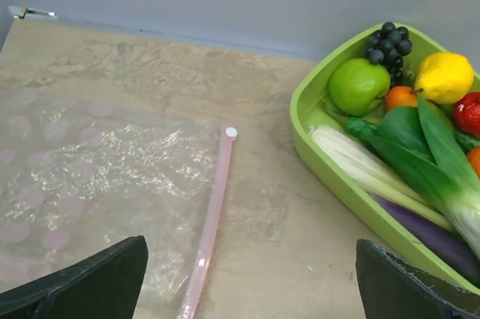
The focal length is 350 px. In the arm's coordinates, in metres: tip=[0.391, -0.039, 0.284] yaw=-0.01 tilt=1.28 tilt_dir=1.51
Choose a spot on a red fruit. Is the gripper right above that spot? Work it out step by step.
Red fruit: at (477, 108)
Going straight down, the gripper lands at: (219, 310)
Offset right in the picture ≈ 0.323 m
Offset up in the picture ≈ 0.255 m
Picture right, in the arm's axes = (cos(yaw), sin(yaw)) = (cos(-0.01), sin(-0.01)) = (1.000, -0.010)
Picture up, in the arm's axes = (-sin(yaw), cos(yaw)) = (0.010, 1.000)
Move = offset right · picture right + offset up · picture up = 0.323 · (1.000, -0.010) + 0.255 · (0.010, 1.000) = (0.326, 0.252) m
New position = tip + move = (0.391, -0.039) + (0.326, 0.252) = (0.717, 0.213) m
Length of the move = √(0.326² + 0.252²) = 0.412 m
Lined up (within 0.02 m)? 0.412 ≥ 0.02, so no
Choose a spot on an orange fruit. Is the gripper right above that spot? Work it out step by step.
Orange fruit: at (400, 96)
Going straight down, the gripper lands at: (219, 310)
Offset right in the picture ≈ 0.216 m
Offset up in the picture ≈ 0.262 m
Picture right, in the arm's axes = (cos(yaw), sin(yaw)) = (cos(-0.01), sin(-0.01)) = (1.000, -0.010)
Picture up, in the arm's axes = (-sin(yaw), cos(yaw)) = (0.010, 1.000)
Move = offset right · picture right + offset up · picture up = 0.216 · (1.000, -0.010) + 0.262 · (0.010, 1.000) = (0.219, 0.260) m
New position = tip + move = (0.391, -0.039) + (0.219, 0.260) = (0.610, 0.221) m
Length of the move = √(0.219² + 0.260²) = 0.340 m
Lined up (within 0.02 m)? 0.340 ≥ 0.02, so no
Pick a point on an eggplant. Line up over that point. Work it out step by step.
Eggplant: at (441, 240)
Going straight down, the gripper lands at: (219, 310)
Offset right in the picture ≈ 0.259 m
Offset up in the picture ≈ 0.081 m
Picture right, in the arm's axes = (cos(yaw), sin(yaw)) = (cos(-0.01), sin(-0.01)) = (1.000, -0.010)
Picture up, in the arm's axes = (-sin(yaw), cos(yaw)) = (0.010, 1.000)
Move = offset right · picture right + offset up · picture up = 0.259 · (1.000, -0.010) + 0.081 · (0.010, 1.000) = (0.260, 0.078) m
New position = tip + move = (0.391, -0.039) + (0.260, 0.078) = (0.651, 0.039) m
Length of the move = √(0.260² + 0.078²) = 0.271 m
Lined up to begin with (within 0.02 m)? 0.271 ≥ 0.02, so no
